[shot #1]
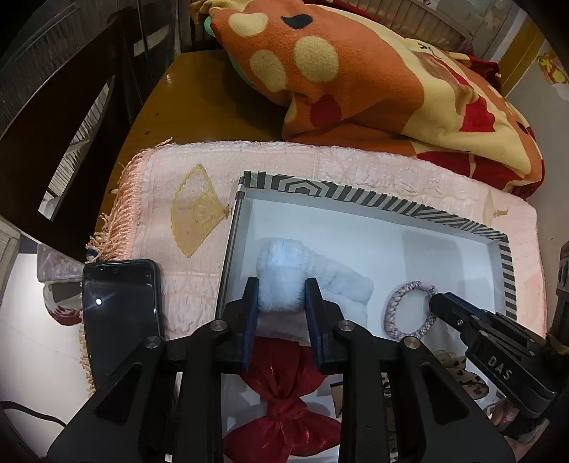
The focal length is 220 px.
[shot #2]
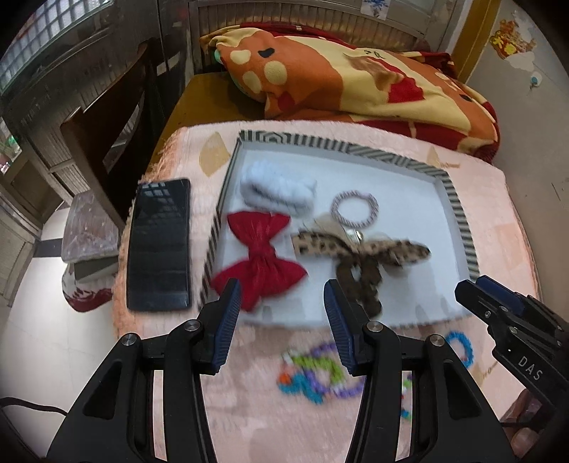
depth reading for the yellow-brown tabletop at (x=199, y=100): 36 cm
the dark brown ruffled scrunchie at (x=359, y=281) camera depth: 19 cm
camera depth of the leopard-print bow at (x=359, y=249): 21 cm
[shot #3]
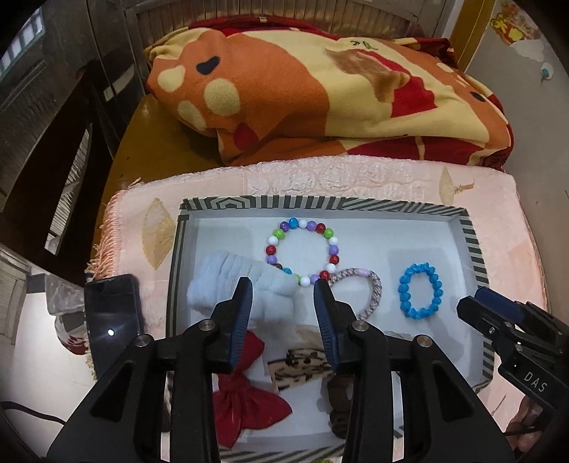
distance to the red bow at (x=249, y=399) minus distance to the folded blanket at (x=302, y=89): -3 cm
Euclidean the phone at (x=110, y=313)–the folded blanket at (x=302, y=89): 27 cm
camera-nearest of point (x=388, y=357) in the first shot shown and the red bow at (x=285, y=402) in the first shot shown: point (x=388, y=357) in the first shot shown
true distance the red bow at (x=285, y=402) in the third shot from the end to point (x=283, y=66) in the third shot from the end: 22 cm
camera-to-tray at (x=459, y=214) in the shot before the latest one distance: 25 cm
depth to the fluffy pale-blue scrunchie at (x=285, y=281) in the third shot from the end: 11 cm
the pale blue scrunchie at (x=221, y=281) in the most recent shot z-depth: 15 cm
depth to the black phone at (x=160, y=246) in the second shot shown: 21 cm
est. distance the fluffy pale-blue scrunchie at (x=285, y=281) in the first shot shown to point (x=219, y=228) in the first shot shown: 7 cm
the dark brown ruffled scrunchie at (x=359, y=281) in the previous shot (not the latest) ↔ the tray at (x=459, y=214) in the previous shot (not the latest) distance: 21 cm
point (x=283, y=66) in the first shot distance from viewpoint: 12 cm
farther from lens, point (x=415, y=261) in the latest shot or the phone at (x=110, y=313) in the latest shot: point (x=415, y=261) in the latest shot
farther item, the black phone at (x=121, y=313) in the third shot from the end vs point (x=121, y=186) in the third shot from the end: point (x=121, y=186) in the third shot from the end
